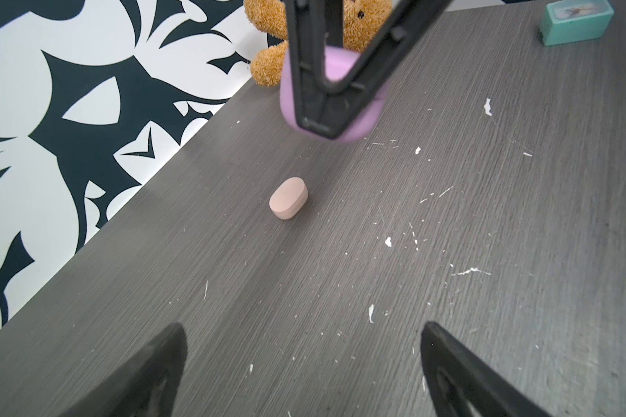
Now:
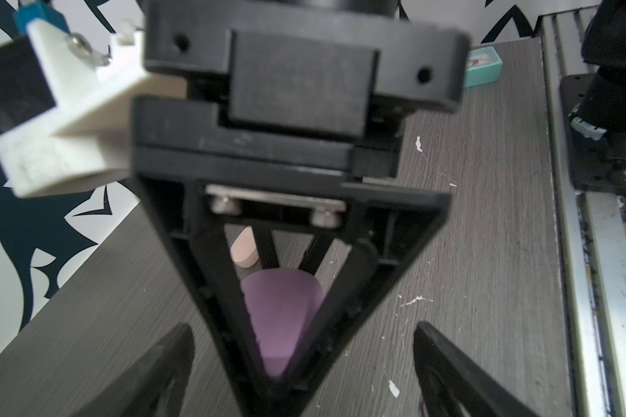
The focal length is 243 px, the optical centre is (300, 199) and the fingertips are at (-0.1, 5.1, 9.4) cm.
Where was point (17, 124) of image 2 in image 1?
out of view
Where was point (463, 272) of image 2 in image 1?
[531, 249]
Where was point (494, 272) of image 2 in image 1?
[571, 252]
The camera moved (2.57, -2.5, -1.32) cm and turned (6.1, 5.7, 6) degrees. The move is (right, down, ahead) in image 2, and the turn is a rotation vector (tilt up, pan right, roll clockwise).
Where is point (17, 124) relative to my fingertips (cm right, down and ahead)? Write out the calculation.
In image 1: out of view, so can't triangulate
Estimated depth ~ 7.8 cm
Right of the camera ~ -9.1 cm
Down from the camera ~ -2.2 cm
Offset = (right, down, depth) - fingertips = (-9.1, -2.2, 7.8) - (-0.1, 5.1, 9.4) = (-9.0, -7.3, -1.6) cm
Is that point where the fingertips would close? no
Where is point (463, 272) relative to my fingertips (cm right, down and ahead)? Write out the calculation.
In image 1: (531, 249)
Lens distortion: small
With the camera's turn undone = (531, 249) rotated by (-6.1, -5.7, -6) degrees = (498, 249)
Parallax in x = 498 - 463 = 35 px
Pixels from centre = 498 - 300 = 198 px
Depth = (focal length * move right - pixels from centre * move ahead) / parallax = (243 * 2.57 - 198 * (-1.32)) / 35 = (624.51 - (-261.36)) / 35 = 885.87 / 35 = 25.3 cm
Right of the camera ~ 17.0 cm
Down from the camera ~ 7.1 cm
Offset = (right, down, depth) - fingertips = (17.0, 7.1, 25.3) - (-0.1, 5.1, 9.4) = (17.1, 2.0, 15.9) cm
Is that point where the fingertips would close? no
